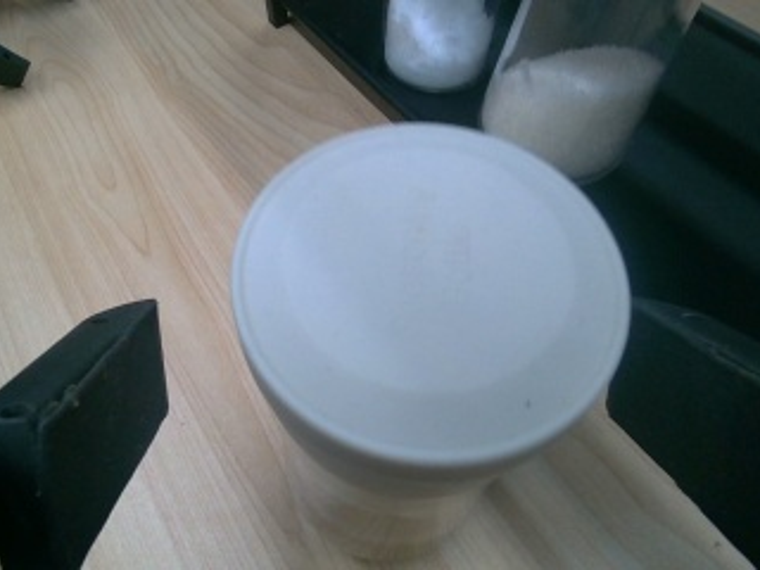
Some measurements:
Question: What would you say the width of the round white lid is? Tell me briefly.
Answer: Maybe 0.054 metres.

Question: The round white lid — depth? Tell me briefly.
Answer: 0.070 metres from the camera.

